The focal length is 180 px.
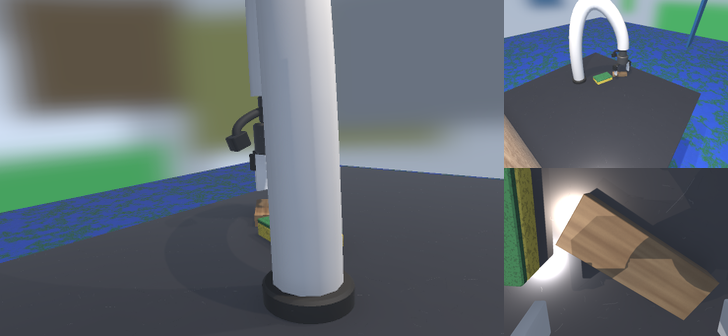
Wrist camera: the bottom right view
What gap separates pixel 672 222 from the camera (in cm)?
12.4

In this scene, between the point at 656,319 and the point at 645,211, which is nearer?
the point at 645,211

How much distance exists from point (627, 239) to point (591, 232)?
0.021 m

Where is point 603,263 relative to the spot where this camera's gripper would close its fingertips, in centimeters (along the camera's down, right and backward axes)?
(-2.9, -1.8, -0.8)

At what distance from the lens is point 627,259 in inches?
4.42

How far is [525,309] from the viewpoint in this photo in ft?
0.494

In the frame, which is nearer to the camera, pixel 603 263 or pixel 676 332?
pixel 603 263

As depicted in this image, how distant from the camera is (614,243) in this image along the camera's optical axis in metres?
0.109

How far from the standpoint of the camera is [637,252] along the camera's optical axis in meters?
0.110

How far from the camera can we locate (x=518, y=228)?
0.103 m

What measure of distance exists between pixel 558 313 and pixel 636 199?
10.9 cm

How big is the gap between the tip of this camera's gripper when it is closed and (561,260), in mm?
66

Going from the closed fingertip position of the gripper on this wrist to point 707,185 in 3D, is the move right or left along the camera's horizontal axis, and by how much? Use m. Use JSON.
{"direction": "right", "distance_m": 0.047}

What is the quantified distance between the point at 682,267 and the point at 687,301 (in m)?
0.026

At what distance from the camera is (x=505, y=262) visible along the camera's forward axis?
10.8 centimetres

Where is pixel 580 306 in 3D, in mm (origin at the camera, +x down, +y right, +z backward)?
(44, -29, -148)

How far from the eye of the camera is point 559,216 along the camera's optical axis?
124 mm

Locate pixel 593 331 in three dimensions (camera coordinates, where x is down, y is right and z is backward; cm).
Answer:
(6.8, -1.9, -15.7)

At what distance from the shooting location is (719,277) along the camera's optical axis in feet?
0.447

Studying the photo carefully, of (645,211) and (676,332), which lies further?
(676,332)

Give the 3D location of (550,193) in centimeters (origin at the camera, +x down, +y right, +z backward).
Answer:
(-3.8, -4.2, -11.9)

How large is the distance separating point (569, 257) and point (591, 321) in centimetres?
5.9

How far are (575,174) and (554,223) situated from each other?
0.117 feet

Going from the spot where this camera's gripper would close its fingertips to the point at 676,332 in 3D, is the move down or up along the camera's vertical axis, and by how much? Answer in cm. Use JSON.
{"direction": "down", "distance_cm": 3.1}

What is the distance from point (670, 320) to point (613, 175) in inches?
4.68
